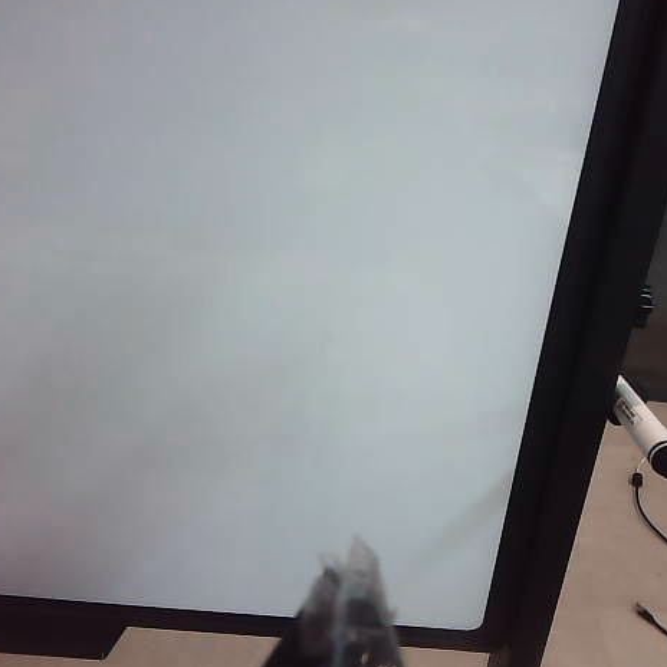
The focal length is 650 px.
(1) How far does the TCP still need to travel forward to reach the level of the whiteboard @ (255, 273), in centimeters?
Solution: about 21.1 cm
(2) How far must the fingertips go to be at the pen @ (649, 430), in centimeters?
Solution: about 22.8 cm
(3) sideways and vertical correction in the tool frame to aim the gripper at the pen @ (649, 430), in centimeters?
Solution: 11.4 cm right and 10.9 cm down
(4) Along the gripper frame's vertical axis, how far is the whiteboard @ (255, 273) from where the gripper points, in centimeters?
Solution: 5.7 cm down
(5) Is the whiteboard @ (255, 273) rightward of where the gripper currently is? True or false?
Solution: false
